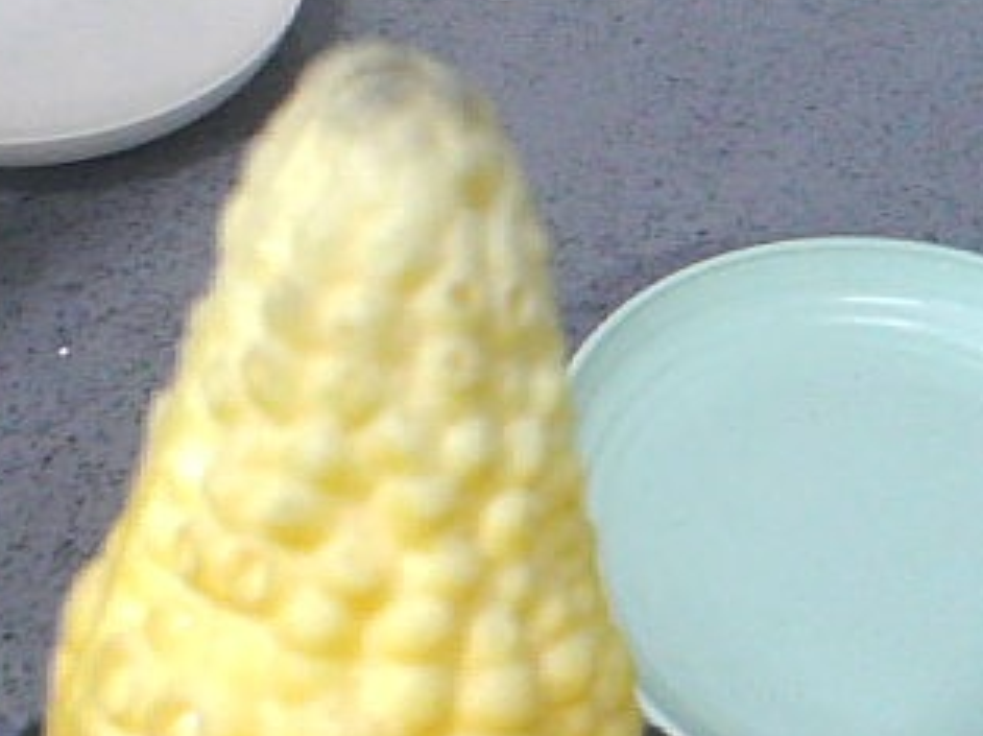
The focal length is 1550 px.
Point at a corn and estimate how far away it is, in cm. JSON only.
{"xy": [342, 712], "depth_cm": 8.5}
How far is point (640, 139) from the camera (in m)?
0.523
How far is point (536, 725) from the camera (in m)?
0.088
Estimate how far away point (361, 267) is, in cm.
8.1
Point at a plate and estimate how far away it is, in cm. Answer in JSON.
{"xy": [968, 577], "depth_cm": 40.5}
